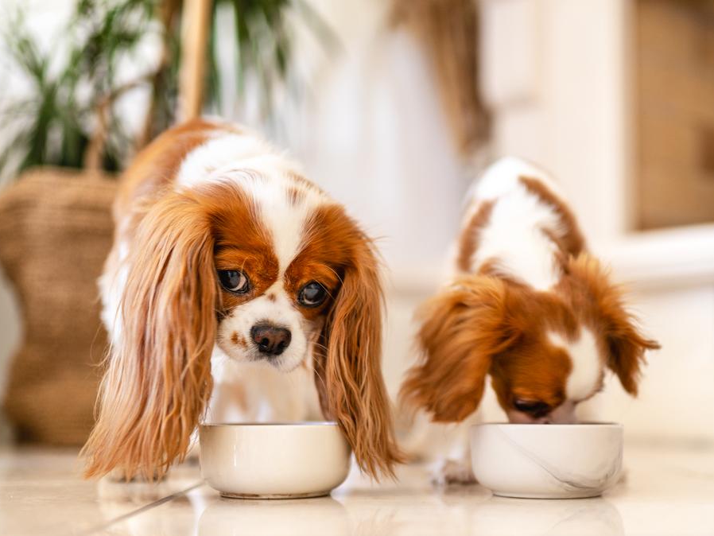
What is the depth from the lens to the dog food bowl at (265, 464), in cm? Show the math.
Edge pixels: (199, 462), (351, 460)
True size across the line of sight ~ 17.4 cm
Apparent size = sqrt((351 - 199)**2 + (462 - 460)**2) = 152 px
Focal length ~ 910 px
Depth = focal length * true size / apparent size = 910 * 17.4 / 152 = 104.2 cm
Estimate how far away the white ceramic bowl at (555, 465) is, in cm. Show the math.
Edge pixels: (470, 460), (623, 460)
True size across the line of sight ~ 18.1 cm
Apparent size = 623 - 470 = 153 px
Depth = focal length * true size / apparent size = 910 * 18.1 / 153 = 107.7 cm
